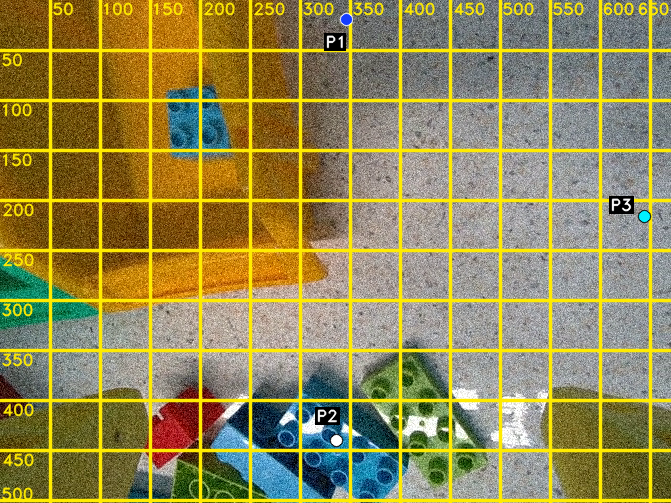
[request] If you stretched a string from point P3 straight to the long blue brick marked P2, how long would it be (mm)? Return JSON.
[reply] {"answer_mm": 170}
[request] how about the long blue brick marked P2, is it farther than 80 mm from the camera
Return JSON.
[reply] {"answer": true}
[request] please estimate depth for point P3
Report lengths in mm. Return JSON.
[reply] {"answer_mm": 172}
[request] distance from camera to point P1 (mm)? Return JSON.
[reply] {"answer_mm": 192}
